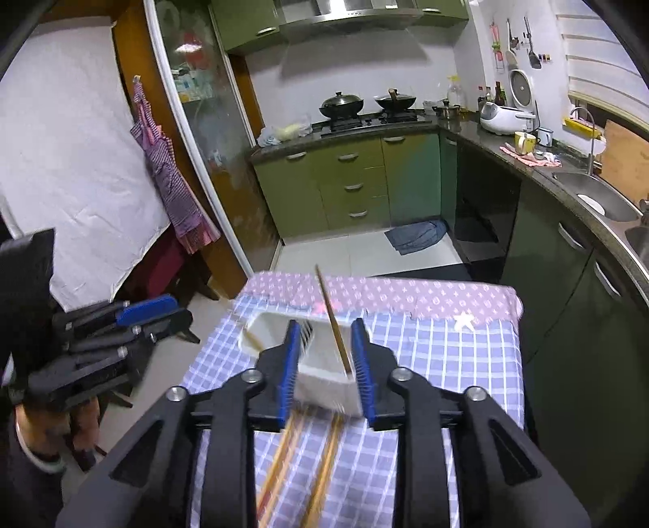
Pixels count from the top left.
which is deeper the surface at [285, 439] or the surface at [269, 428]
The surface at [285, 439]
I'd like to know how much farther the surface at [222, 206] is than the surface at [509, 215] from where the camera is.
Approx. 17.7 inches
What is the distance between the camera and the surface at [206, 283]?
Approx. 66.9 inches
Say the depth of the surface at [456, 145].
Approx. 44.5 inches
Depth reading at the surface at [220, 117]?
Approx. 48.5 inches
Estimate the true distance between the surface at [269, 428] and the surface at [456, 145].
Approx. 59.1 inches
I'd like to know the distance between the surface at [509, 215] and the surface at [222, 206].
Approx. 54.2 inches
